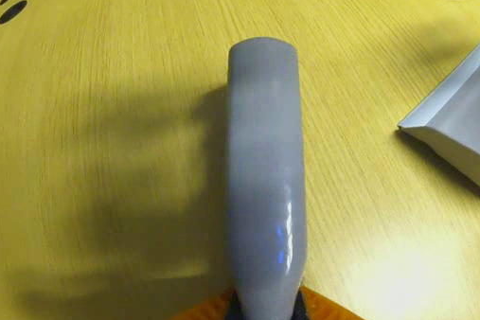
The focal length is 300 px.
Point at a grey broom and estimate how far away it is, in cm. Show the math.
Location: (265, 168)
Edge pixels: (229, 255), (305, 254)
Span in pixels = sqrt((305 - 229)**2 + (255 - 254)**2) = 76 px
True span ~ 2.7 cm
Depth = focal length * true span / span in pixels = 300 * 2.7 / 76 = 10.7 cm
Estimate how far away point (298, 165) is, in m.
0.109
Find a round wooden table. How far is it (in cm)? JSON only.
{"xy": [89, 140], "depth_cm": 17.0}
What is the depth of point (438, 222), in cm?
15.1
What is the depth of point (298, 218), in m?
0.103
